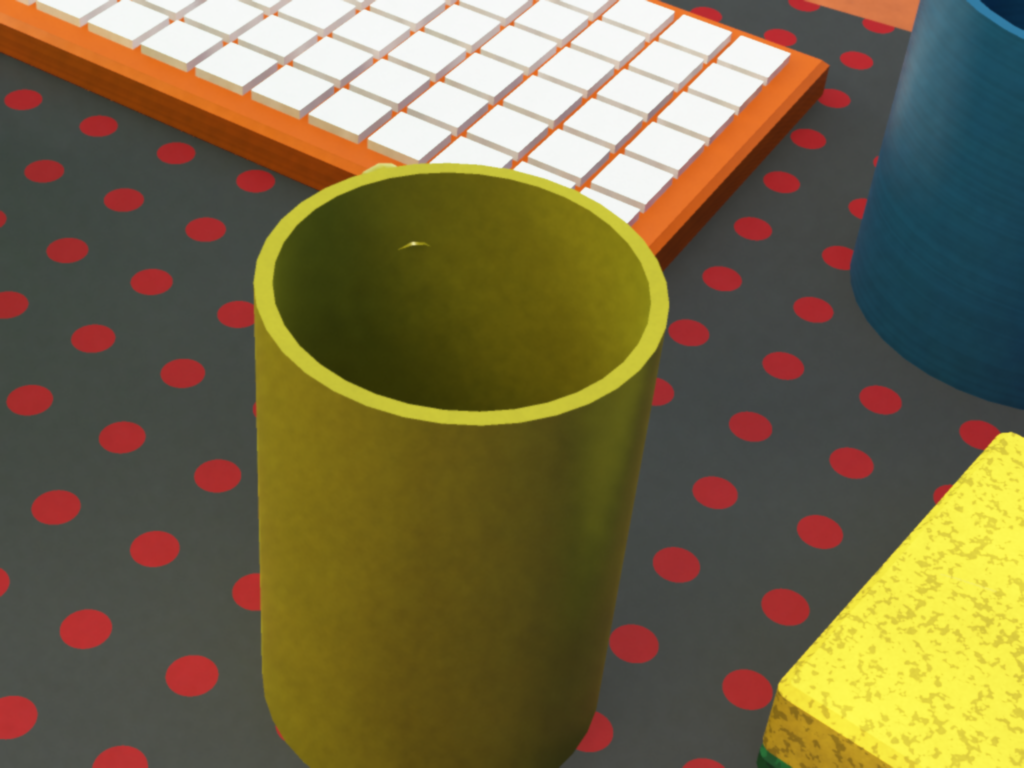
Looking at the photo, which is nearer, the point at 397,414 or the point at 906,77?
the point at 397,414

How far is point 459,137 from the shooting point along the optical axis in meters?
0.473

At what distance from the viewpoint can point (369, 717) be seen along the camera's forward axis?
316mm

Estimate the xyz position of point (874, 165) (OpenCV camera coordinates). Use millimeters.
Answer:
(104, -63, 504)

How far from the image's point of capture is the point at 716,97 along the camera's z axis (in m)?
0.493

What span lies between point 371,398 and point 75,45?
0.265 meters

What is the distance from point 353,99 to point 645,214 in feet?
0.287

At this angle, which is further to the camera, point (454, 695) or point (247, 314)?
point (247, 314)

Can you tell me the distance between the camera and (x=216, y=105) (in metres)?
0.476

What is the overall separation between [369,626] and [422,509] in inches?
1.27

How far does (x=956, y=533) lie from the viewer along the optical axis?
36.0 centimetres

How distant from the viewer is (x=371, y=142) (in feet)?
1.523

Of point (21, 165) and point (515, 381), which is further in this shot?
point (21, 165)

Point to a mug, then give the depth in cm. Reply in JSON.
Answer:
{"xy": [438, 516], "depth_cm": 27.8}

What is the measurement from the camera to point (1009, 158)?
392 millimetres

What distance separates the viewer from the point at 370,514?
281 mm

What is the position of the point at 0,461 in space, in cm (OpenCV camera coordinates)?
(-11.3, 1.7, 39.0)

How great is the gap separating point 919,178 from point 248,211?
0.566ft
